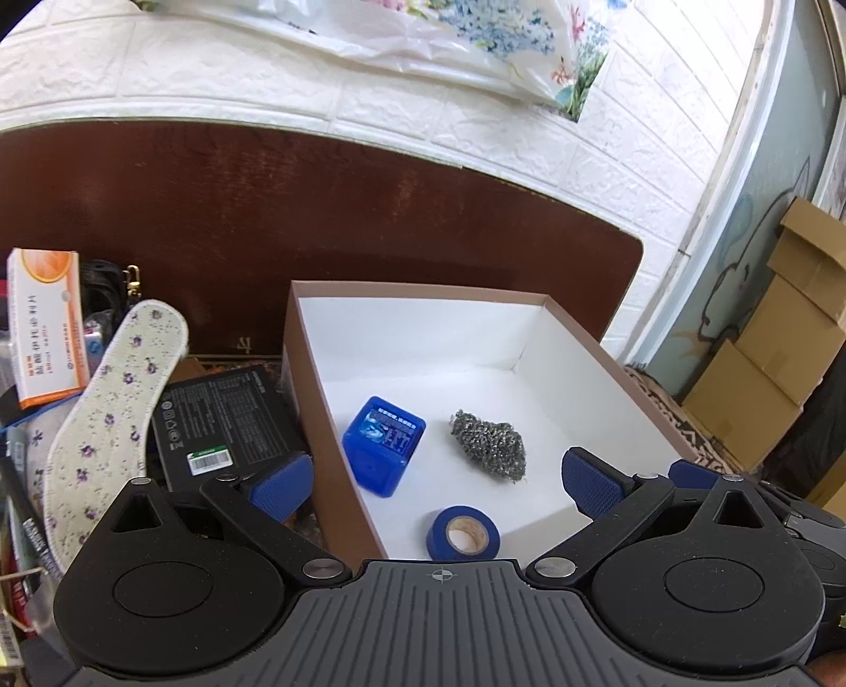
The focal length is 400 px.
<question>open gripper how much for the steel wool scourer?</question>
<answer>About 4.8 centimeters.</answer>
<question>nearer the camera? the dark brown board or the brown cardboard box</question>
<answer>The brown cardboard box.</answer>
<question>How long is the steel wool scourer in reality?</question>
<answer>About 7.3 centimeters.</answer>
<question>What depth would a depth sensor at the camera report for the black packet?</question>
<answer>About 24.6 centimeters.</answer>
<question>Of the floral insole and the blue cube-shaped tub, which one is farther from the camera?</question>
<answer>The blue cube-shaped tub.</answer>
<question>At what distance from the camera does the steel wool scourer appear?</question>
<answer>About 36.3 centimeters.</answer>
